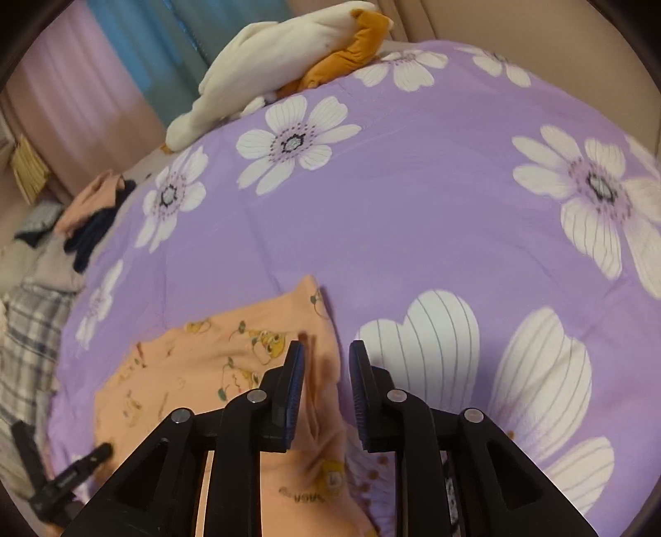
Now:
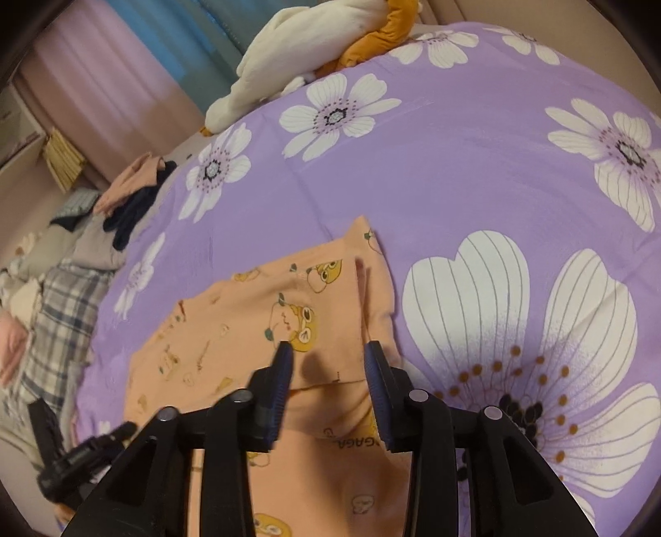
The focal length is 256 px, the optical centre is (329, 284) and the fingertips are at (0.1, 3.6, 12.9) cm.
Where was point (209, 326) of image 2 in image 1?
[166, 377]
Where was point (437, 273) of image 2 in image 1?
[384, 337]
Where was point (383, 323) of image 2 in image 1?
[329, 392]
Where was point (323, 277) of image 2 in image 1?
[268, 351]
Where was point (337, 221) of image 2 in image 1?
[286, 272]
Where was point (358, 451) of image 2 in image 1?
[313, 506]
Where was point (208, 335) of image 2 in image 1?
[165, 386]
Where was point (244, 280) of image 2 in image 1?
[196, 332]
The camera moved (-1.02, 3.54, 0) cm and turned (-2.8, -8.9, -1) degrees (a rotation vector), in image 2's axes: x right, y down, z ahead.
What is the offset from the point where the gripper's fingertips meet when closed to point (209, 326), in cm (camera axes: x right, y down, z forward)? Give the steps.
Match in image 1: (166, 377)
Lens distortion: too large to triangulate
Depth ~ 21.7 cm
Right of the camera ~ -11.2 cm
Down from the camera ~ 3.9 cm
Offset = (right, down, depth) - fingertips = (-11.2, 3.9, 21.7) - (0.1, 3.6, 12.9) = (-11.3, 0.3, 8.8) cm
Between the fingers? no
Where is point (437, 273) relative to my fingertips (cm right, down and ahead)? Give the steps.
Match in image 1: (384, 337)
Lens distortion: small
With the camera's turn undone = (384, 337) rotated by (2.8, 8.9, 1) degrees = (426, 328)
Parallax in y = 328 - 273 = 55 px
Pixels from centre = 328 - 284 = 44 px
Depth = (focal length * move down - pixels from centre * move ahead) / parallax = (256 * 3.54 - 44 * 0) / 55 = (906.24 - 0) / 55 = 906.24 / 55 = 16.5 cm
Right of the camera ~ 7.5 cm
Down from the camera ~ -0.7 cm
Offset = (right, down, depth) - fingertips = (7.5, -0.7, 16.5) - (0.1, 3.6, 12.9) = (7.4, -4.3, 3.6) cm
Between the fingers? no
